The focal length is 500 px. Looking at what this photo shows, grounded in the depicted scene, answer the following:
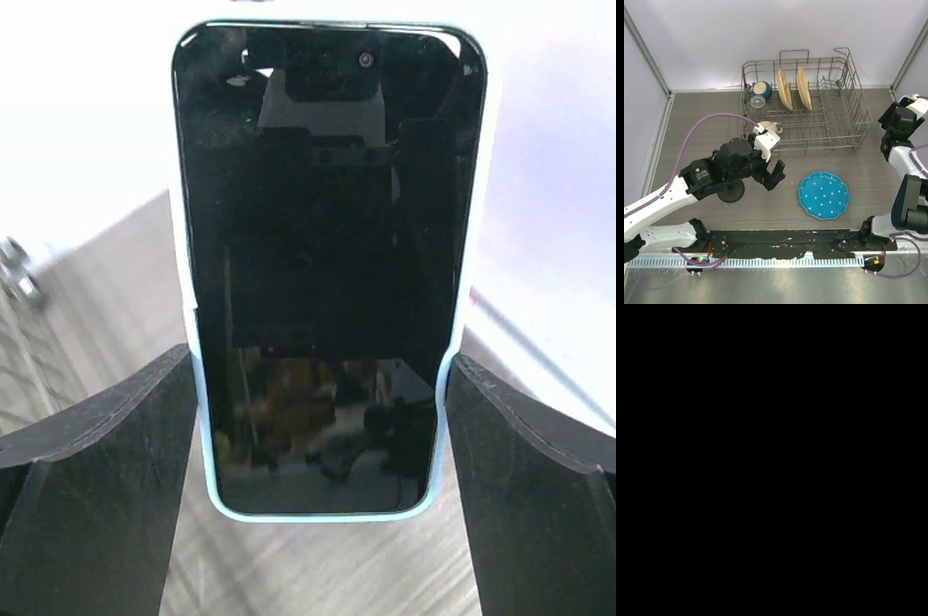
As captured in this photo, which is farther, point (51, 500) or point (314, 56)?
point (314, 56)

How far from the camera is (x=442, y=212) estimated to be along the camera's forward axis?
0.12 meters

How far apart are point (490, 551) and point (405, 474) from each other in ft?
0.17

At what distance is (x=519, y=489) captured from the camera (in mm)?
89

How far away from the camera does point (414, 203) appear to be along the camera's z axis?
0.12m

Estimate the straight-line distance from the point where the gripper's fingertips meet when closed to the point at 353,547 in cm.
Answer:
20.0

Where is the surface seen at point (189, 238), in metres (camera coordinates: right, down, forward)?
(-0.029, -0.017, 0.124)

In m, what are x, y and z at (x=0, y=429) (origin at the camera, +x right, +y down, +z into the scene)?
(-0.235, 0.093, 0.392)

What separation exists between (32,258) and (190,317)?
406 millimetres

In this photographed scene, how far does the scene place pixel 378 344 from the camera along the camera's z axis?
137 mm

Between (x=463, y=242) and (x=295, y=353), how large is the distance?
0.05 metres

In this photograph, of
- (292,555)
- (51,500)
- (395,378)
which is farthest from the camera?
(292,555)

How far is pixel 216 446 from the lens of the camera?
153mm

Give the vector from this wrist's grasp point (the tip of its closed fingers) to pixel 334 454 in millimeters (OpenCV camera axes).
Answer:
(4, 27, 3)

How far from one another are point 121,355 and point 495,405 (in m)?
0.35

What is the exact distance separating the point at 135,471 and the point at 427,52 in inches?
4.11

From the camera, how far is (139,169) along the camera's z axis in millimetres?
494

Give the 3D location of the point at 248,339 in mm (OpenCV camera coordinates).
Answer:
(-16, 8, 137)

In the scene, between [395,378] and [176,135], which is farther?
[395,378]

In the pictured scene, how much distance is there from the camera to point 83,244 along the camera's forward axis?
471mm

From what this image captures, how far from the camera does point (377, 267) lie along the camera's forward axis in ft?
0.42

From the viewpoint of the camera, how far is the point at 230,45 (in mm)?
105

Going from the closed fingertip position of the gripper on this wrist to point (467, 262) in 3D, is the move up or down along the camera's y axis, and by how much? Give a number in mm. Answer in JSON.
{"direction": "up", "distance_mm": 29}

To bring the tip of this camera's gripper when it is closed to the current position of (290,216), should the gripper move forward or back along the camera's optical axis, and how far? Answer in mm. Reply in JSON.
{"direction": "back", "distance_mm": 27}

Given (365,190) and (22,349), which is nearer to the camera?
(365,190)

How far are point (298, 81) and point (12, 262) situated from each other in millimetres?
438

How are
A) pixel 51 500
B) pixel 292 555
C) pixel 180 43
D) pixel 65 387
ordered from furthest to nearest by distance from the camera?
pixel 65 387 → pixel 292 555 → pixel 180 43 → pixel 51 500
